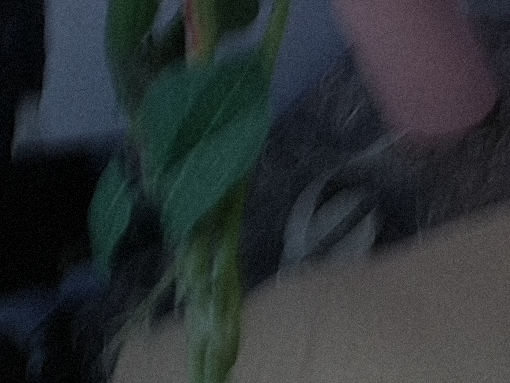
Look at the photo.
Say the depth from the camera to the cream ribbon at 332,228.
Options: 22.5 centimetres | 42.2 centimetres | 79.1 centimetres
42.2 centimetres
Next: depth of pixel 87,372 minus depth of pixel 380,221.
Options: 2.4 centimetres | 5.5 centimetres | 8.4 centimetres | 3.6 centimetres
8.4 centimetres
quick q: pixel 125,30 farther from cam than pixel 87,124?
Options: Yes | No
No
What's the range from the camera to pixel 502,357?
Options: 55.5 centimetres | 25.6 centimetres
25.6 centimetres
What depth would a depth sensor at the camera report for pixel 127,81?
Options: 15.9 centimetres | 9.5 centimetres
9.5 centimetres
